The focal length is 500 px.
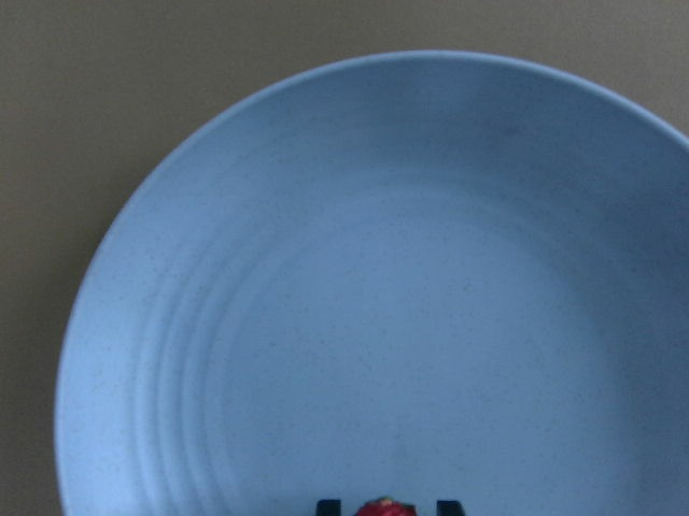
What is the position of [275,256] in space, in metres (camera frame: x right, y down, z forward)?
(-0.025, 0.000, 0.175)

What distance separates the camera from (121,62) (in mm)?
195

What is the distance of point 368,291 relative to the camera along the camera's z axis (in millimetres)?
172

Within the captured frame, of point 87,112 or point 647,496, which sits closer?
point 647,496

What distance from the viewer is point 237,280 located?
17.7 cm

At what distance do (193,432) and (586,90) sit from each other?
6.56 inches

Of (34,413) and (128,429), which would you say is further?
(34,413)

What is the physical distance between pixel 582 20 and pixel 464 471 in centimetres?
15.6

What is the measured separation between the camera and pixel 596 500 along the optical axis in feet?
0.515

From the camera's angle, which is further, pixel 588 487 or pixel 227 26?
pixel 227 26

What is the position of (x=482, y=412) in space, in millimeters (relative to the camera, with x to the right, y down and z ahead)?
(45, 51, 164)

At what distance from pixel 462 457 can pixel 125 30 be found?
0.202 m

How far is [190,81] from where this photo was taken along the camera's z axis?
0.624 feet

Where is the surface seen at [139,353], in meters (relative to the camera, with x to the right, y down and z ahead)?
(-0.071, 0.033, 0.171)

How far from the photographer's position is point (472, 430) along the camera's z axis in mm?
164

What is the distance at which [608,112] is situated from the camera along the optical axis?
13.8cm

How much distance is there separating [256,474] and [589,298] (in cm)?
12.8

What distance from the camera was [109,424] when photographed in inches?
6.54

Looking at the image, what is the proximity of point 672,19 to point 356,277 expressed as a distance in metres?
0.134

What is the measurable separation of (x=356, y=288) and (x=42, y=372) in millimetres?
131

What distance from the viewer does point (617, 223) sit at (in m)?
0.153
